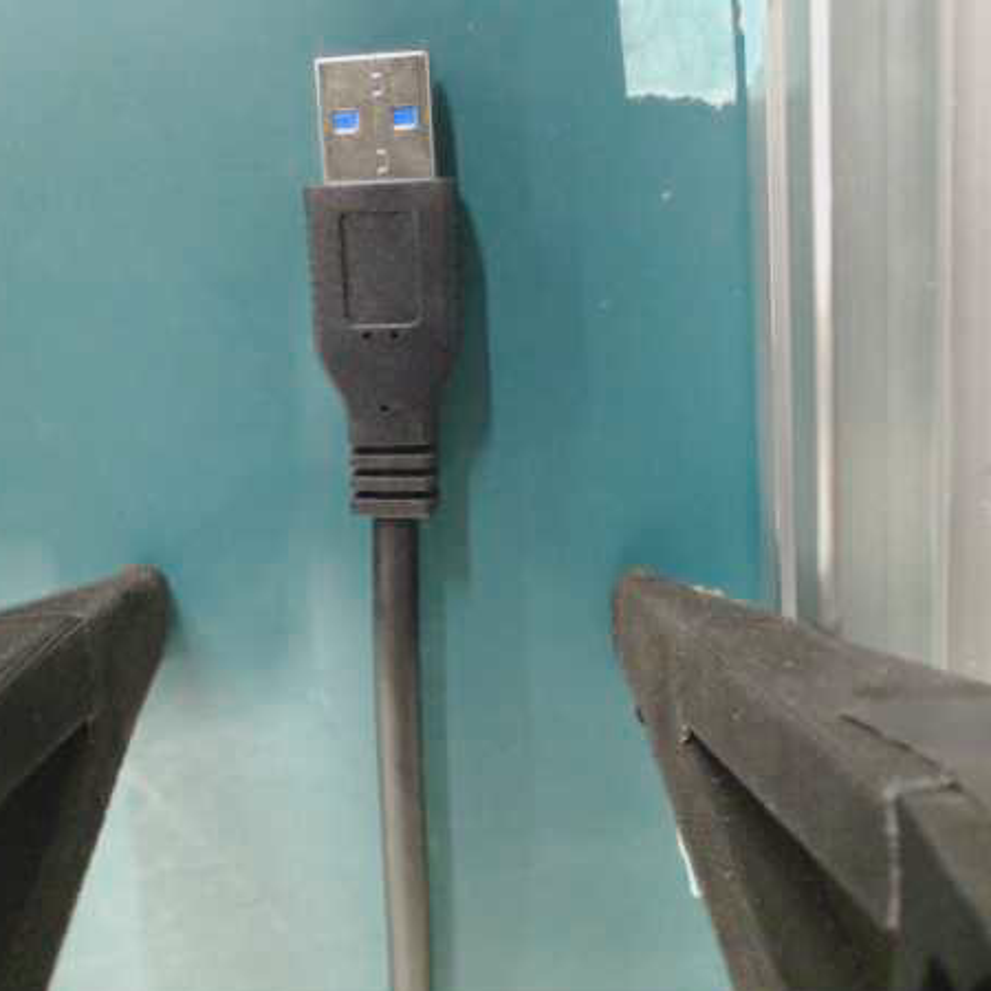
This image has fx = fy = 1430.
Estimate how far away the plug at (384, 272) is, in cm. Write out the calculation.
Actual size ~ 4.7 cm
Opposite edges: (370, 56), (401, 515)
Size in the image = sqrt((401 - 370)**2 + (515 - 56)**2) = 460 px
Depth = focal length * actual size / size in the image = 1430 * 4.7 / 460 = 14.6 cm
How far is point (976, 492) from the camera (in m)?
0.14
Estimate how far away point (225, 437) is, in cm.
15.9
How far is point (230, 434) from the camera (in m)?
0.16
